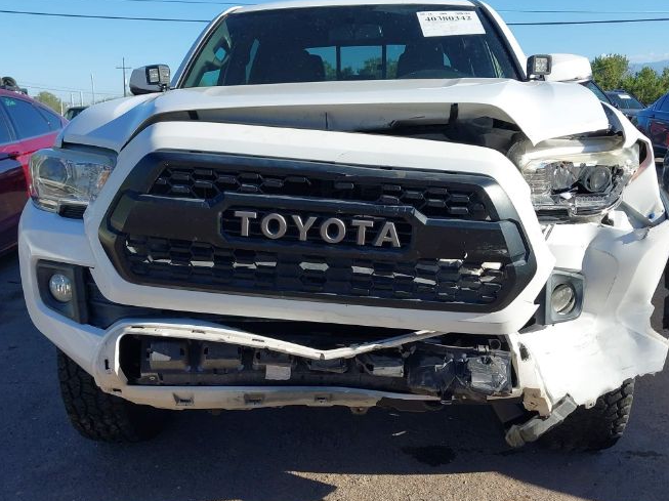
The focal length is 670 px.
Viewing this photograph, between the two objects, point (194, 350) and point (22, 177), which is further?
point (22, 177)

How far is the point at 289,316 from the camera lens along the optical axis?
2.19 metres

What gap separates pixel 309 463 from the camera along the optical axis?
9.91 ft

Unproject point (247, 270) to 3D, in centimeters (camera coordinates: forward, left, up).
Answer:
(216, 28, -7)

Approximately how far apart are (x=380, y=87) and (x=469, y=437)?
1700mm

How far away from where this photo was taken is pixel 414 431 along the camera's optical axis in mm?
3290

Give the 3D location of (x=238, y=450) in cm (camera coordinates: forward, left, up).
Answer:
(313, 45, -93)

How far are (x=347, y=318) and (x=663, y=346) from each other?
1.22 metres

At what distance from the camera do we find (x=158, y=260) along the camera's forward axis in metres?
2.19

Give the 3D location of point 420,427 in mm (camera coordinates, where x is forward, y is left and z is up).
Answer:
(3326, -422, -870)

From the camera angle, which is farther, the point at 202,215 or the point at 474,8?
the point at 474,8

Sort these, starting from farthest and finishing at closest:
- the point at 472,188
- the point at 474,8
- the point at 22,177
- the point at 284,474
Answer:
the point at 22,177
the point at 474,8
the point at 284,474
the point at 472,188

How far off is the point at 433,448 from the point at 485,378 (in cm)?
107

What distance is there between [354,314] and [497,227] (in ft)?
1.70

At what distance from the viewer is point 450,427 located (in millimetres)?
3332

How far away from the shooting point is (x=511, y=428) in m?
2.50

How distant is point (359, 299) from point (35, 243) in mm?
1202

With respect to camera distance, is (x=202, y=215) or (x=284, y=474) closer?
(x=202, y=215)

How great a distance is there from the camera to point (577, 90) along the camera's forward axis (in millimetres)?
2745

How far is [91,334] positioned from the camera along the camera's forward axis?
230 centimetres

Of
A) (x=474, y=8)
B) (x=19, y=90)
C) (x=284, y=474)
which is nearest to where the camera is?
(x=284, y=474)

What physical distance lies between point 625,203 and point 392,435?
1.51 metres

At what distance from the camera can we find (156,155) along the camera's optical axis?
2127 mm
